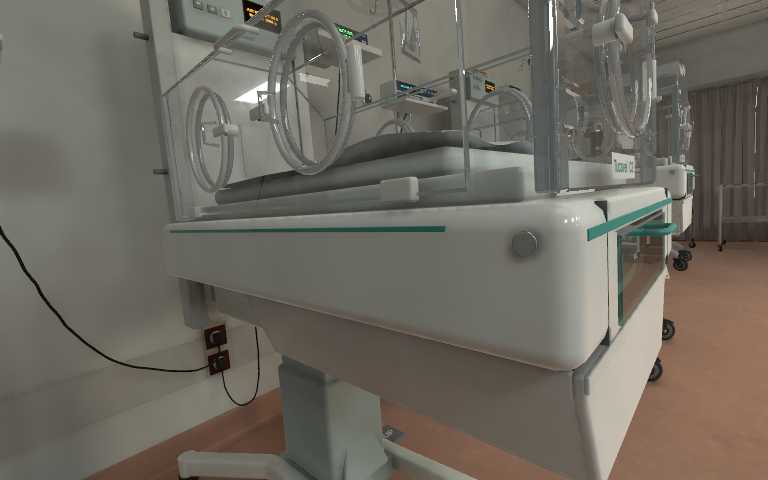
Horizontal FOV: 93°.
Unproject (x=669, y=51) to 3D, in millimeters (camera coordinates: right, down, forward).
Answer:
(3963, -2616, 5045)

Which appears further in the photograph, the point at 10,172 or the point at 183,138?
the point at 10,172

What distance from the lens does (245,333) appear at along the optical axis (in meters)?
1.601

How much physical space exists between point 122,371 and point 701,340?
293.4 centimetres

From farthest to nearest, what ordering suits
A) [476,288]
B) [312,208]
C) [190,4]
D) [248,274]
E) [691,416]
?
[691,416], [190,4], [248,274], [312,208], [476,288]

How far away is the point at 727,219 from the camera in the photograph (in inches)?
184.58

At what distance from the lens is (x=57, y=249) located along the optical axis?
3.780 ft

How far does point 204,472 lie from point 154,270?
0.711 metres

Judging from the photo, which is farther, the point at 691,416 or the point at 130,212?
the point at 691,416

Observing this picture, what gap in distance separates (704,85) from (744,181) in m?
1.420

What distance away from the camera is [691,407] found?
153.1 centimetres

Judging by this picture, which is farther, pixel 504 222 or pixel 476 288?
pixel 476 288

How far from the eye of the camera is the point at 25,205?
109.9 cm

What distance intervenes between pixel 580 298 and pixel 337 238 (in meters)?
0.289

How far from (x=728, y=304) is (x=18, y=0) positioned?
418.1 cm

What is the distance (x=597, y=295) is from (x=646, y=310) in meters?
0.330

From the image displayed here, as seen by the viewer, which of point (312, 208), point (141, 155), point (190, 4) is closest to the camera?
point (312, 208)

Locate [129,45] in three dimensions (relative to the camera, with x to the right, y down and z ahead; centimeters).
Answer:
(-89.8, -68.6, 128.3)

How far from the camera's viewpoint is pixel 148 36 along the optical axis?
1.034 metres

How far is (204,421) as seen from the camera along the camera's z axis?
4.867 feet

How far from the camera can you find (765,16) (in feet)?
14.242

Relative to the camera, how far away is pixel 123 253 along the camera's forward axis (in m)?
1.278

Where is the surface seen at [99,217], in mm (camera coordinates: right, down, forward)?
(-961, -76, 1228)
